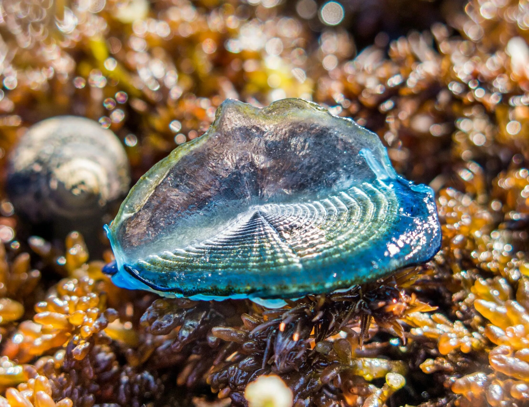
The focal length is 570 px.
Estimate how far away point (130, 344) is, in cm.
5.8
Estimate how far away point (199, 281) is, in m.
0.047
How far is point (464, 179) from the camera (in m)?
0.073
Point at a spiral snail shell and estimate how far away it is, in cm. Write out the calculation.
Location: (66, 170)
Opposite edges: (7, 187), (125, 154)
Apparent span = √((125 - 7)² + (187 - 154)²) = 123 px
True span ≈ 1.5 cm
Depth = focal length × true span / apparent span = 570 × 1.5 / 123 = 7.0 cm
